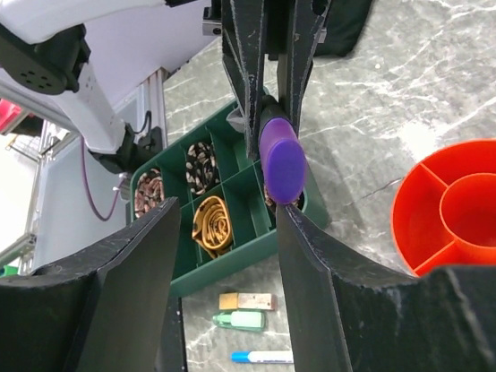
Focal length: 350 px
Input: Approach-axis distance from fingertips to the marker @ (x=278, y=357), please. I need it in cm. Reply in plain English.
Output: Something like 1.2 cm.
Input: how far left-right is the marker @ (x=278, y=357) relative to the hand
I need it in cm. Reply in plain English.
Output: From here, 5.5 cm right.
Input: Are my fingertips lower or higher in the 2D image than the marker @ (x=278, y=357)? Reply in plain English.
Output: In the 2D image, the fingertips appear higher than the marker @ (x=278, y=357).
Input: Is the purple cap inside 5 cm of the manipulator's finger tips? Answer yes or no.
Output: yes
